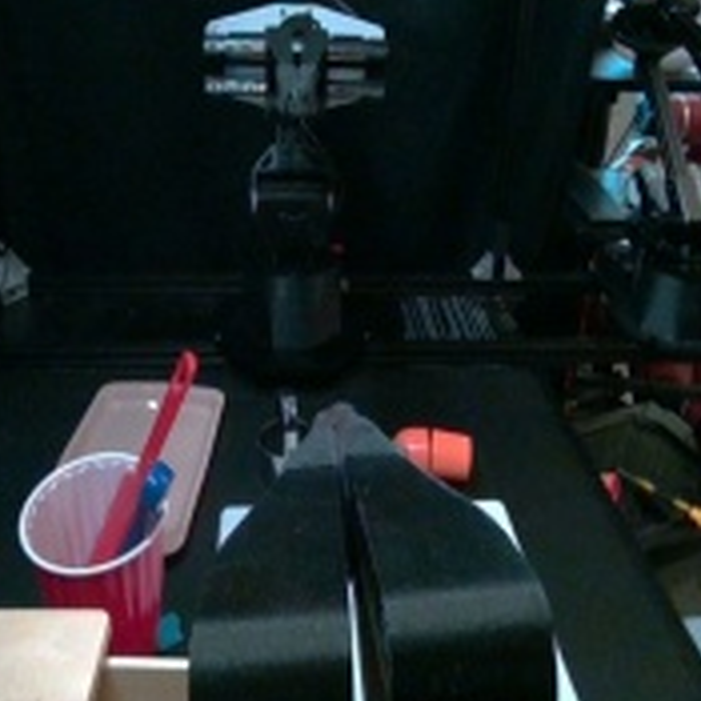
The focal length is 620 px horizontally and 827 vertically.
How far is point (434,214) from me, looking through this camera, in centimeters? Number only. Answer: 86.2
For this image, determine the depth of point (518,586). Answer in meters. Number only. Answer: 0.080
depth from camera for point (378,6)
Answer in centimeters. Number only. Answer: 77.5
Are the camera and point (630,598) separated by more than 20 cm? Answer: Yes
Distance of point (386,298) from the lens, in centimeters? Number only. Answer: 80.1
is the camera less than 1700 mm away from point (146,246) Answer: Yes
